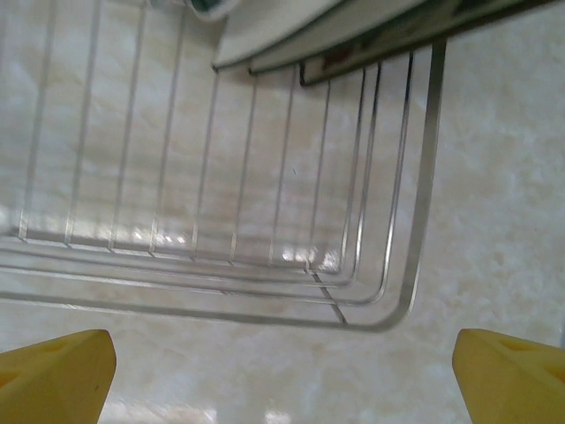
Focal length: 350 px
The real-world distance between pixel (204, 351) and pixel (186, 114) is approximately 198mm.
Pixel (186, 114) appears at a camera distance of 286mm.
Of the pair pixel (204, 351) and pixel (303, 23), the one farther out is pixel (204, 351).
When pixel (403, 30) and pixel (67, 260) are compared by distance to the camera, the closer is pixel (403, 30).
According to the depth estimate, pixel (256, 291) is 296mm from the camera.
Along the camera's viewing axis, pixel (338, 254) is 307mm out.
